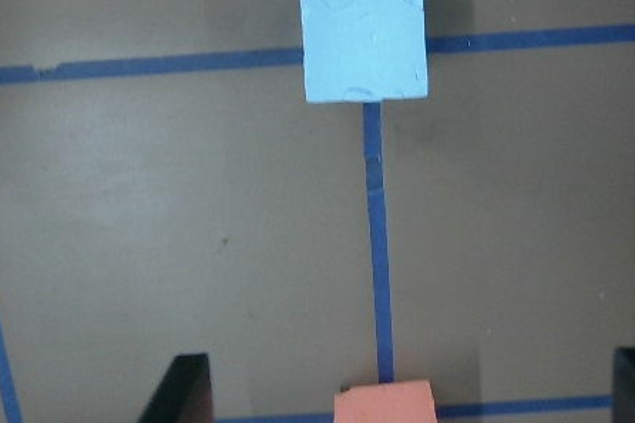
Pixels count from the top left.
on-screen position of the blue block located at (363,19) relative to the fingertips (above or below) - above
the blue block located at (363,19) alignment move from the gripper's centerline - left: 1.0 centimetres, up: 9.1 centimetres
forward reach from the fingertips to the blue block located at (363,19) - 16.1 centimetres
